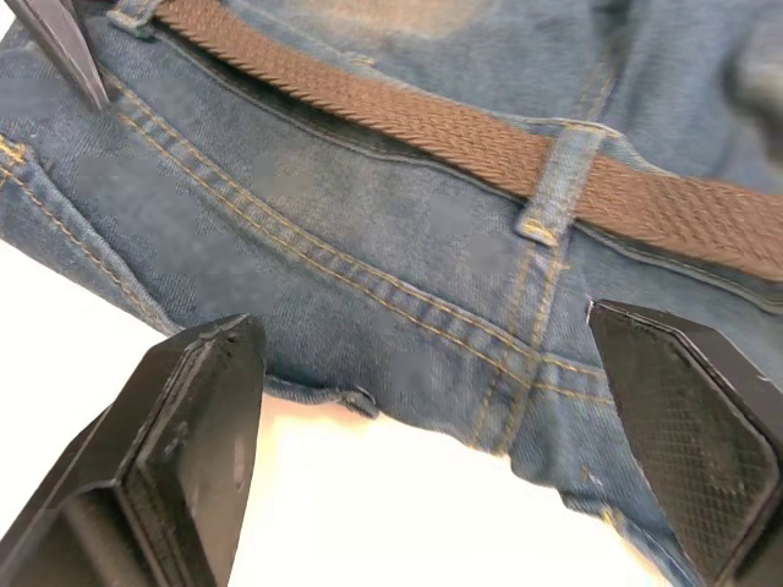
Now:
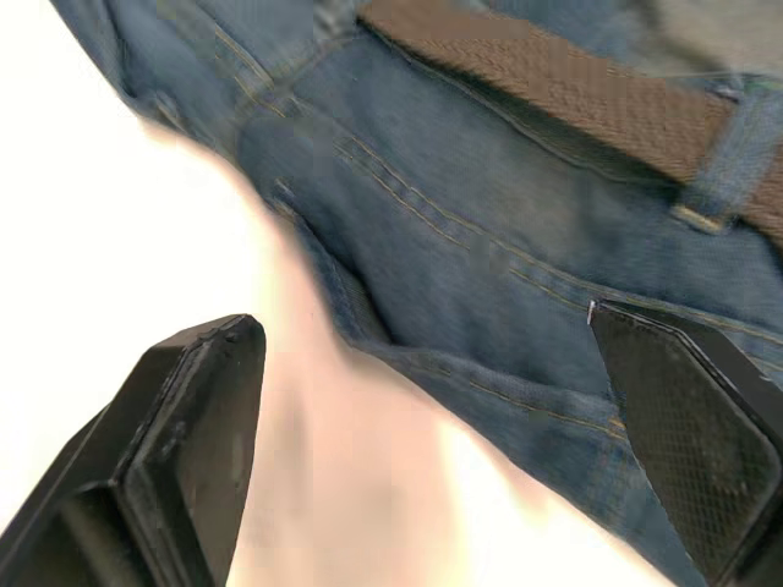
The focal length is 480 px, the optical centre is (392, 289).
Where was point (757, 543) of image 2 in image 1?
on the gripper
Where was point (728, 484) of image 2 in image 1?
on the gripper
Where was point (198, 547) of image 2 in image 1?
on the gripper
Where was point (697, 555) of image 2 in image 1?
on the gripper
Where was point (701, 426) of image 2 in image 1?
on the gripper
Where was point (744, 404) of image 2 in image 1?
on the gripper
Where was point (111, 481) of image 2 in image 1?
on the gripper
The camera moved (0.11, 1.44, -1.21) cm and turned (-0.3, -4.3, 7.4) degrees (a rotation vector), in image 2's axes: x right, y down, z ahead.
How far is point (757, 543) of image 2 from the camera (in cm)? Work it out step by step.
Match in image 1: it moves with the camera, so can't triangulate
Depth ≈ 5.9 cm
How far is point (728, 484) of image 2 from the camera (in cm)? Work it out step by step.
Match in image 1: it moves with the camera, so can't triangulate
Depth ≈ 6.2 cm
